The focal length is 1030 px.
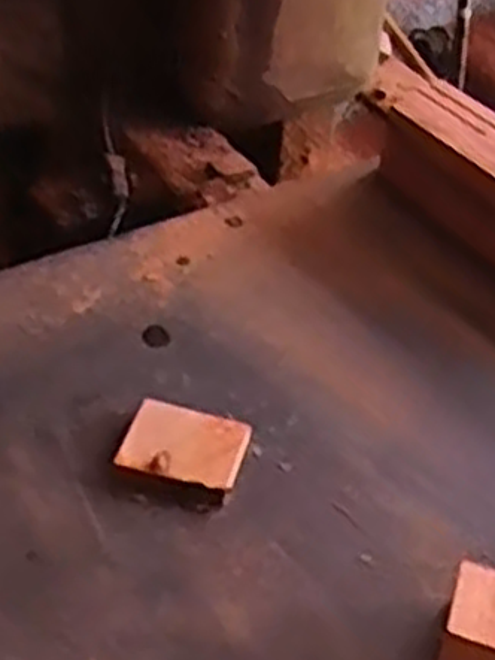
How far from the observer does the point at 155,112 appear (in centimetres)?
78.2

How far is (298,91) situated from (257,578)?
1.505 feet

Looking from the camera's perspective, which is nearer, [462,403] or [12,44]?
[462,403]

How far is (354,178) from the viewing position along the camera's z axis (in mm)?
680

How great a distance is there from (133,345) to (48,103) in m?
0.323

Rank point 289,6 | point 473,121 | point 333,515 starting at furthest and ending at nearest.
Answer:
point 289,6
point 473,121
point 333,515

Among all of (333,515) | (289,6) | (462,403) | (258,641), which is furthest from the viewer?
(289,6)

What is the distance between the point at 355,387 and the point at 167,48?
0.359 m

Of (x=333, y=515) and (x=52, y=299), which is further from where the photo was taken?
(x=52, y=299)

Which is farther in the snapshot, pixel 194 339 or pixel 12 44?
pixel 12 44

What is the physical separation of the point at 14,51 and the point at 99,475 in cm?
41.0

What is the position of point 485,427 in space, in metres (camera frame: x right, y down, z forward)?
(0.122, 0.050, 0.530)

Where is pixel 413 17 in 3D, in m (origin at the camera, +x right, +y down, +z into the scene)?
(0.295, -0.554, 1.776)

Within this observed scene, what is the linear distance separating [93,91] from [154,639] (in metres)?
0.478

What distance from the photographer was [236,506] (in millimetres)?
484

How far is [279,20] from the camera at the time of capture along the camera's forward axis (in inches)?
29.25

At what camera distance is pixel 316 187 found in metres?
0.675

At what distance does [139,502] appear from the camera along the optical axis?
18.96 inches

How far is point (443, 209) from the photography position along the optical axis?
0.639 metres

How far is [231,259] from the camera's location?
61.4 cm

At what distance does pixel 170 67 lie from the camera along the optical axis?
0.778m

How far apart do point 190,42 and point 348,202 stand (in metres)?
0.203

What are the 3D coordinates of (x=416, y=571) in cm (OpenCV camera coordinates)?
(7.5, 10.6, 46.1)
